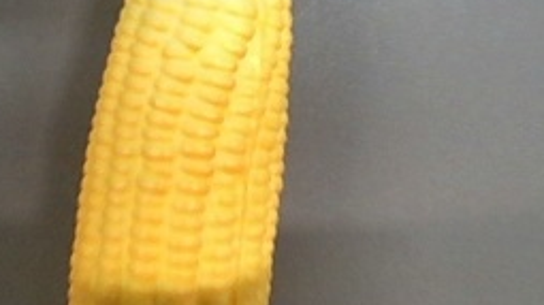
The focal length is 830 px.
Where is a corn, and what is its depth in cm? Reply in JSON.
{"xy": [178, 220], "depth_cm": 18.0}
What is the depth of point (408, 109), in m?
0.214
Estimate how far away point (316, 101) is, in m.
0.214
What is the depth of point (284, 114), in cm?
18.8
